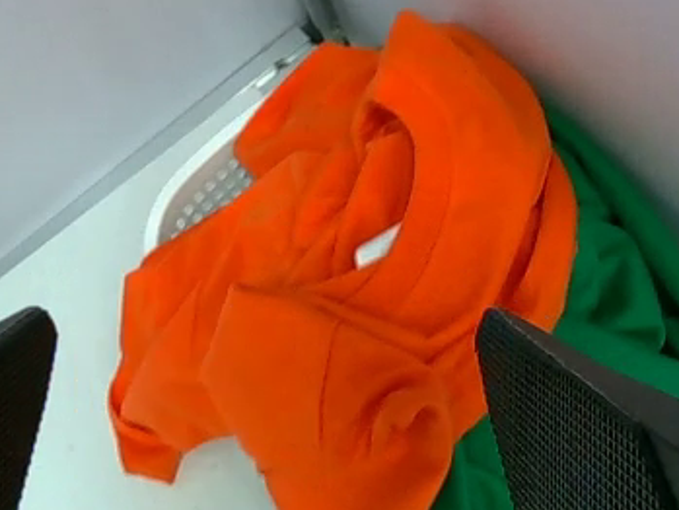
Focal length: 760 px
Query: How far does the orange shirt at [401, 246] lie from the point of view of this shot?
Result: Estimated at 13.8 in.
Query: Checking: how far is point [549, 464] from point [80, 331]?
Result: Just about 21.5 in.
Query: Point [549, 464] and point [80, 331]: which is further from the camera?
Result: Looks like point [80, 331].
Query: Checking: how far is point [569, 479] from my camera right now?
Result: About 4.3 in.
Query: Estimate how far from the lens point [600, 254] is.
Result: Its depth is about 14.9 in.
